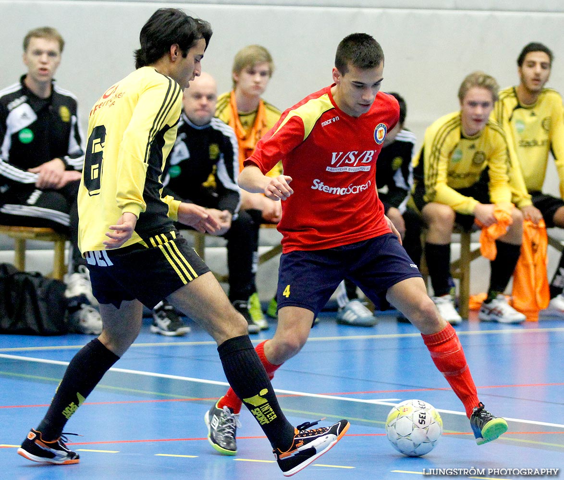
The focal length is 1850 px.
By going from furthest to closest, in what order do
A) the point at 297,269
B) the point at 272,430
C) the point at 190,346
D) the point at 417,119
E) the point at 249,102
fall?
the point at 417,119 > the point at 249,102 > the point at 190,346 > the point at 297,269 > the point at 272,430

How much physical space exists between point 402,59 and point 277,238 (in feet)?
8.39

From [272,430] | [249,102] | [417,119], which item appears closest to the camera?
[272,430]

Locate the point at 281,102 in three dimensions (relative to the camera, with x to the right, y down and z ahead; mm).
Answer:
(-7, -1355, 18187)

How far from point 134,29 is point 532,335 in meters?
5.22

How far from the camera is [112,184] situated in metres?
6.60

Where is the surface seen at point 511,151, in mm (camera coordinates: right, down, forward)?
(1958, -752, 15820)

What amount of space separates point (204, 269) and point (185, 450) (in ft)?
3.54

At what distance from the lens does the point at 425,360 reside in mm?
11844

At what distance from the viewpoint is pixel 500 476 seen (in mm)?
6598

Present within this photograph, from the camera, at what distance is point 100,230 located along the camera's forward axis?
660 centimetres

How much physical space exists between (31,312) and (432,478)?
710cm

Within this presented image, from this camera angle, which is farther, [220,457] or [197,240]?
[197,240]

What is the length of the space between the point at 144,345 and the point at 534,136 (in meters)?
5.53

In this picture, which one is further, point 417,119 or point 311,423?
point 417,119

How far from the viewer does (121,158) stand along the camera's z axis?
6.30 metres

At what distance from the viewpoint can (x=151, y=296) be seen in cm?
660

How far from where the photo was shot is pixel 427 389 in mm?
9945

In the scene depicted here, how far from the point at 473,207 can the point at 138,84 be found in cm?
884

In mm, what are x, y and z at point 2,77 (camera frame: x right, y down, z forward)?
(-2478, -1447, 16437)

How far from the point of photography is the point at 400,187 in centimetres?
1510

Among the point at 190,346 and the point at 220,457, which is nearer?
the point at 220,457

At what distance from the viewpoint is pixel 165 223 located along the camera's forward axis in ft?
22.1
